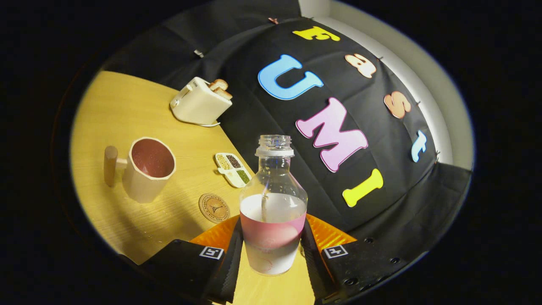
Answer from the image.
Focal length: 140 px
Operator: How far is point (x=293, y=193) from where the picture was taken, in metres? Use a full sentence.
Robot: In this image, the depth of point (x=293, y=193) is roughly 0.102 metres.
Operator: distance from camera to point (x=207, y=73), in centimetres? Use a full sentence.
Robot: The camera sees point (x=207, y=73) at a depth of 67.0 centimetres.
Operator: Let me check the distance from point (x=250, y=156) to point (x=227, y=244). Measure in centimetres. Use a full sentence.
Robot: The distance from point (x=250, y=156) to point (x=227, y=244) is 63.1 centimetres.
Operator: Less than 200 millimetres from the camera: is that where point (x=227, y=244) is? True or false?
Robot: True
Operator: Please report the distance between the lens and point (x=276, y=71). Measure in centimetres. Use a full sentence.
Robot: Point (x=276, y=71) is at a depth of 63.5 centimetres.
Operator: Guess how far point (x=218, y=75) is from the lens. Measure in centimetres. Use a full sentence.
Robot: Measured from the camera, point (x=218, y=75) is 67.0 centimetres away.
